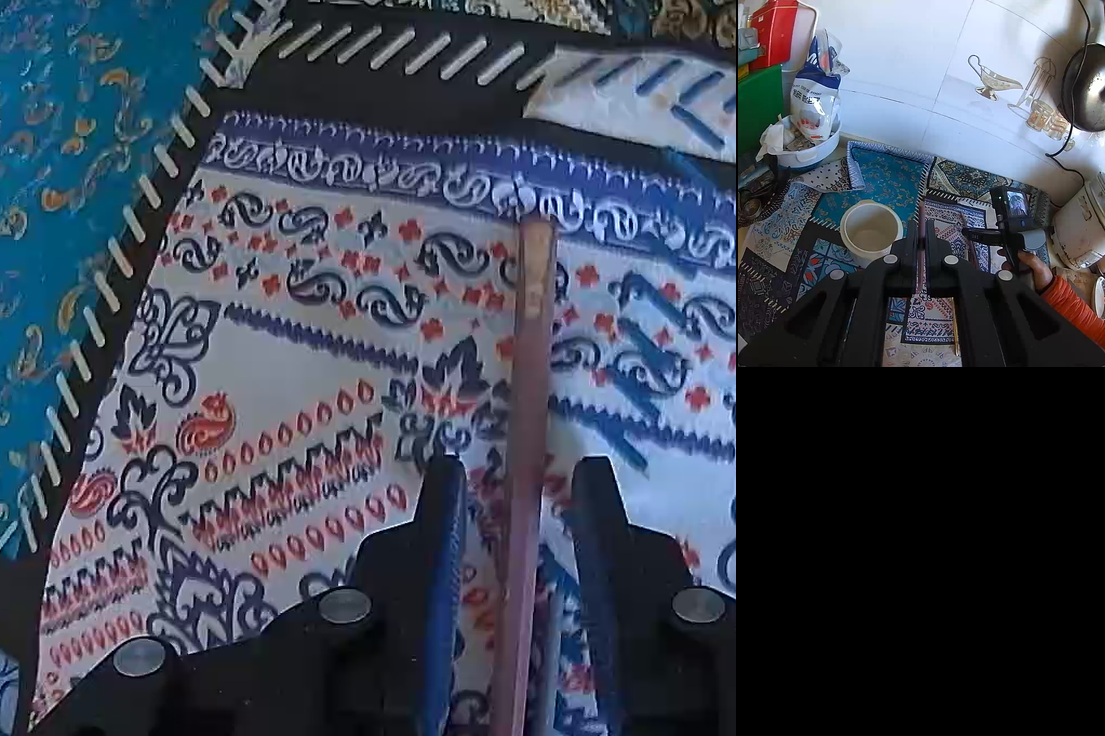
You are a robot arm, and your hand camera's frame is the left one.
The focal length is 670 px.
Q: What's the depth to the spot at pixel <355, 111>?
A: 16.2 cm
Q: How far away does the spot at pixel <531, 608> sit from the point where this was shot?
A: 12.0 cm
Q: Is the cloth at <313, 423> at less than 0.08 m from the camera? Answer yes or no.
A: No
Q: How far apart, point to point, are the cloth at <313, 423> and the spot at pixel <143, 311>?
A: 6.0 cm
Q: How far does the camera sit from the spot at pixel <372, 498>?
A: 13.8 cm
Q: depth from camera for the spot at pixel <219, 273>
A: 16.4 cm
